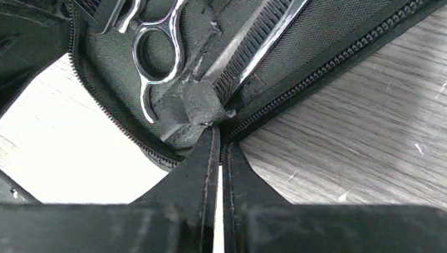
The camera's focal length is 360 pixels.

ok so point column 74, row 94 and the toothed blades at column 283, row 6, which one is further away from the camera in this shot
point column 74, row 94
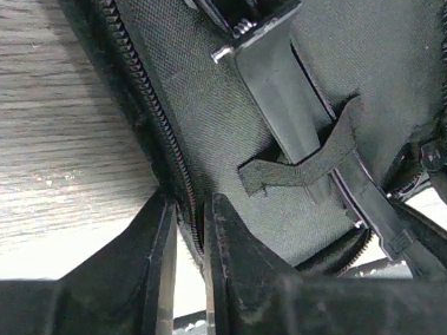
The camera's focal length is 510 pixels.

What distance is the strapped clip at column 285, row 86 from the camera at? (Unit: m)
0.126
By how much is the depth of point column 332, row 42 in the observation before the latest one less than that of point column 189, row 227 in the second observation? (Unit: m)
0.042
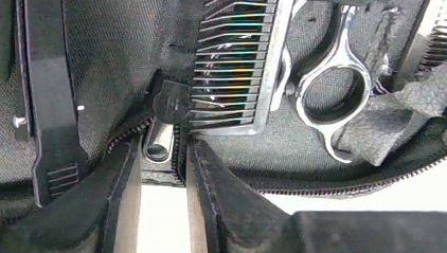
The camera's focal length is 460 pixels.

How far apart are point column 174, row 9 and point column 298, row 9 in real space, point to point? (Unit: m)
0.035
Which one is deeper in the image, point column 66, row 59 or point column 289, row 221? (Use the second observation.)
point column 289, row 221
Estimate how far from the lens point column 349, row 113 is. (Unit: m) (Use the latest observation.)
0.154
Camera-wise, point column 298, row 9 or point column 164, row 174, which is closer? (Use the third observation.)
point column 298, row 9
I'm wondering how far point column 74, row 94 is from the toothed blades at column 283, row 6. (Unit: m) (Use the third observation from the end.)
0.137
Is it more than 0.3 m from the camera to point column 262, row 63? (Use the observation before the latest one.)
no
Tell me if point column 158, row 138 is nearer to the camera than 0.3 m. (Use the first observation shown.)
yes
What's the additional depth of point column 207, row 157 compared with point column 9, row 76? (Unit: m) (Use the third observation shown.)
0.022
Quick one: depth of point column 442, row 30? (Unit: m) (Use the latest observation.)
0.144
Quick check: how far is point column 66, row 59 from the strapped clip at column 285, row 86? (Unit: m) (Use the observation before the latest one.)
0.053
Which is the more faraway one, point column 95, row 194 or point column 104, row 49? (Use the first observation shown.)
point column 95, row 194
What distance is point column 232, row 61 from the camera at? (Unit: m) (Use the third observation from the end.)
0.131
